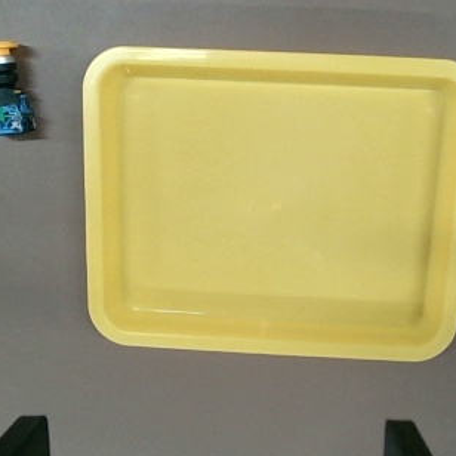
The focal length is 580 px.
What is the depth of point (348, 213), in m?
0.52
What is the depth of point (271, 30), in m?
0.49
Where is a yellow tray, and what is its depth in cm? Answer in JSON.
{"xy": [279, 202], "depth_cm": 52.3}
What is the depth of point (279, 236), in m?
0.53
